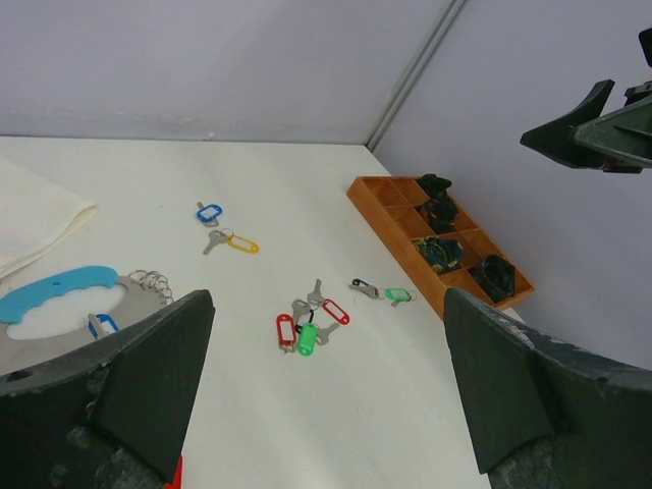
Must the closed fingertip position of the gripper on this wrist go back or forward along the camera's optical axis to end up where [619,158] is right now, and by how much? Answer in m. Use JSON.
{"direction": "forward", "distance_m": 0.206}

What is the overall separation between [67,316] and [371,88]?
30.11 inches

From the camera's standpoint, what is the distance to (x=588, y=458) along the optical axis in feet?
0.218

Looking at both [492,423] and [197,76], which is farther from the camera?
[197,76]

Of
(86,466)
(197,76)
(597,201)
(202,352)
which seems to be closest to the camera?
(86,466)

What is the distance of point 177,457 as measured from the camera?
0.377ft

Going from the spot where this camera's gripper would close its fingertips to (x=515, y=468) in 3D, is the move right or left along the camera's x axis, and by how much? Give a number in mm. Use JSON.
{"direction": "right", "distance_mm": 45}

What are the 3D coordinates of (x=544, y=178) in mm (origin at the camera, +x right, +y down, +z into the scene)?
(426, -131, 793)

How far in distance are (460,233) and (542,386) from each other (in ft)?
2.557

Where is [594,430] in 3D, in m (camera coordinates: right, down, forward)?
(0.042, 0.030, 0.063)

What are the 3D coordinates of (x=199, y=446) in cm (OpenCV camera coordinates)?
(-12.8, 19.6, 38.0)

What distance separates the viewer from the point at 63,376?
0.072 metres

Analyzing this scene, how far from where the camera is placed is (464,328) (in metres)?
0.124

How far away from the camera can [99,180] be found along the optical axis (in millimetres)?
548

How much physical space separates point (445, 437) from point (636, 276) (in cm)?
48.7

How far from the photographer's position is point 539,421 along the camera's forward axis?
80 mm

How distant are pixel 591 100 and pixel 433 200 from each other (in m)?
0.402

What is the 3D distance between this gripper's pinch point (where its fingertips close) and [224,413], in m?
0.326

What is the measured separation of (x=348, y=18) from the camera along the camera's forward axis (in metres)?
0.737

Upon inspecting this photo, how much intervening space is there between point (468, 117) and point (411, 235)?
313mm

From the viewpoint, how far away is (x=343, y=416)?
0.473m

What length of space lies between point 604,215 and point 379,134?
54.7 cm

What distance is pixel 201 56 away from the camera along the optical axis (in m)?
0.631

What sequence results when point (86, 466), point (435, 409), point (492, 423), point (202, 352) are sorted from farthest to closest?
point (435, 409)
point (202, 352)
point (492, 423)
point (86, 466)

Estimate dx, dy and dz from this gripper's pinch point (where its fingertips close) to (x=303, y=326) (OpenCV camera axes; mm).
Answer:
(-37, 91, 384)

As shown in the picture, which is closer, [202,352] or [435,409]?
[202,352]

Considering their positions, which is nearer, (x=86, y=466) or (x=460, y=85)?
(x=86, y=466)
